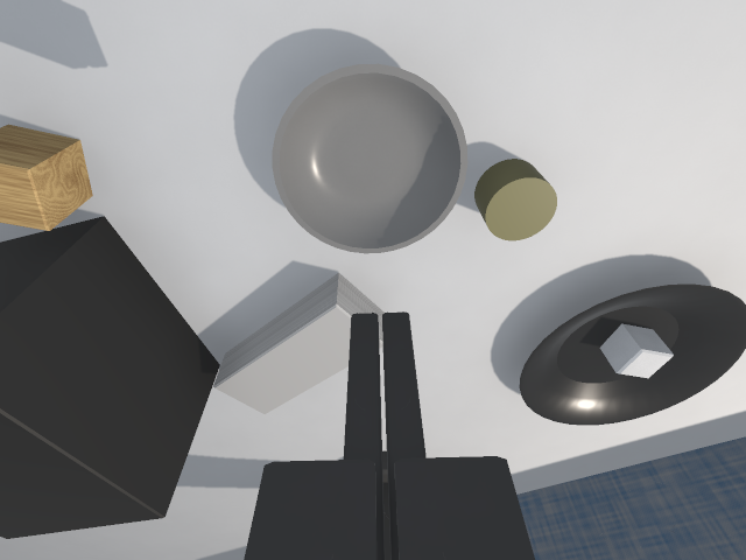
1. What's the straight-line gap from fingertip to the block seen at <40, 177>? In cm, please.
About 15.7 centimetres straight-line.
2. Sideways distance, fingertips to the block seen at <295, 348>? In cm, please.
Roughly 4.6 centimetres to the left for the block seen at <295, 348>.
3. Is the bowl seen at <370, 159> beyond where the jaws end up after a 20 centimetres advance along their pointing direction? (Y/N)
N
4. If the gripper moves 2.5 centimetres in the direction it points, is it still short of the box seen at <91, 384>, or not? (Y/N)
Y
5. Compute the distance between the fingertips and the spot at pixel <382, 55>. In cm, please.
About 12.2 centimetres straight-line.
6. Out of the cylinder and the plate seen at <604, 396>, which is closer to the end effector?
Closer one's the cylinder.
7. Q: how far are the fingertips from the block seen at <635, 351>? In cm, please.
Roughly 21.8 centimetres.
